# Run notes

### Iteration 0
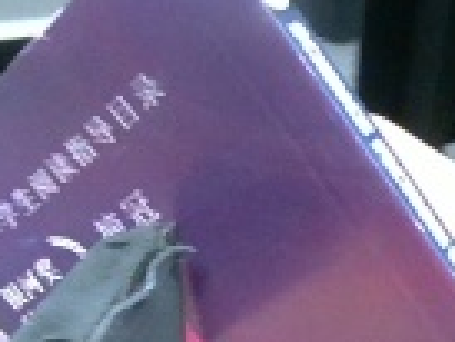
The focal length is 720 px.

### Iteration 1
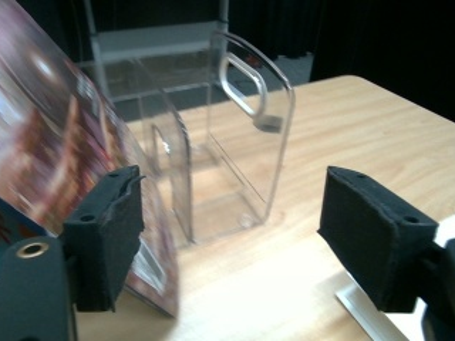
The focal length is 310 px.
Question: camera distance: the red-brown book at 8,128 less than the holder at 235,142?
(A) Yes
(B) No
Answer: A

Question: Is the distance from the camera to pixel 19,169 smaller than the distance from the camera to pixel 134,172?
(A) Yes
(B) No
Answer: B

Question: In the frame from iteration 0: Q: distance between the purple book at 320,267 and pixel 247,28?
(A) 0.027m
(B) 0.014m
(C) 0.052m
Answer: A

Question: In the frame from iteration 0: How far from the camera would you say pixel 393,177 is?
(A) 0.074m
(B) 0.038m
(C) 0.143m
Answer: A

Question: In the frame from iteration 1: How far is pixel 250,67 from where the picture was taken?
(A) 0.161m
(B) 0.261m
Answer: B

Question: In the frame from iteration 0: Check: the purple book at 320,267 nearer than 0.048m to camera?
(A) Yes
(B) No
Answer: B

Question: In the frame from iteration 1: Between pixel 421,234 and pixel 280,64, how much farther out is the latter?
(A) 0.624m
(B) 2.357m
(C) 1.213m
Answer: B

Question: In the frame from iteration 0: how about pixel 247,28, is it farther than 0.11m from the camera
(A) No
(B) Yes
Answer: A

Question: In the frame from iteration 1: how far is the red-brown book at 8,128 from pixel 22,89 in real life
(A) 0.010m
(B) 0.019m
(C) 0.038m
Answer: C

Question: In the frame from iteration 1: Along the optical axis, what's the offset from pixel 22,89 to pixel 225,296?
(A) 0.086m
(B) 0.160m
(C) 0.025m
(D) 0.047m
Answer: A

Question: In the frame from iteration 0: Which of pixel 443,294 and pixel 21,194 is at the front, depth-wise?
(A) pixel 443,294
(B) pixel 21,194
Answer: A

